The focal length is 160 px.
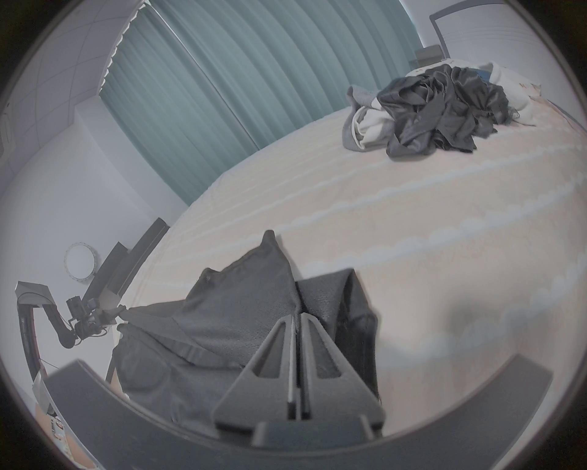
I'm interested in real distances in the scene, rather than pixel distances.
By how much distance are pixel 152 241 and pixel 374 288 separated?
2.500 m

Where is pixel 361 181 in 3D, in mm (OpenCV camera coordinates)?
(92, -73, 200)

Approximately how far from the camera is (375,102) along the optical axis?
0.636 ft

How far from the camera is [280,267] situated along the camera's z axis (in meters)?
0.153

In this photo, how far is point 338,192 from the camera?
0.682 ft

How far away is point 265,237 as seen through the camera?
198 mm

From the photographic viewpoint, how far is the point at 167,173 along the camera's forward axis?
70.29 inches

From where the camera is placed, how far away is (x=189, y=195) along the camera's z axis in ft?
6.728

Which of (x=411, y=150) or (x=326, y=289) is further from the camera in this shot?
(x=411, y=150)

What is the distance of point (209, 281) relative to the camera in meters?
0.203

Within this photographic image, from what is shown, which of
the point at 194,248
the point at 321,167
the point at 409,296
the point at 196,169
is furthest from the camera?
the point at 196,169

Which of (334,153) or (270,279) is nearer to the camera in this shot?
(270,279)

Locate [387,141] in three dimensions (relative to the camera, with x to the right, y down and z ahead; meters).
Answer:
(0.160, -0.160, 0.222)

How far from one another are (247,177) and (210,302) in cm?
53.1

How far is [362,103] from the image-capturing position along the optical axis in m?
0.228

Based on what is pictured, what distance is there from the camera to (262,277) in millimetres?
157

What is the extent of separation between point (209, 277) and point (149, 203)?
2.482 metres

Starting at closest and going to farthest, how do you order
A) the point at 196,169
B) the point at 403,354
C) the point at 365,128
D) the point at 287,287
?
the point at 403,354
the point at 287,287
the point at 365,128
the point at 196,169

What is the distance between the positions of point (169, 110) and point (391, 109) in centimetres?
214.2

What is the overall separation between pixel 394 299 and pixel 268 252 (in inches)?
5.14

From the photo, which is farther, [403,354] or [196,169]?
[196,169]

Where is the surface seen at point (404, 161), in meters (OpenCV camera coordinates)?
(0.155, -0.103, 0.181)

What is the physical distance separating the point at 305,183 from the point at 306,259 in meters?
0.172
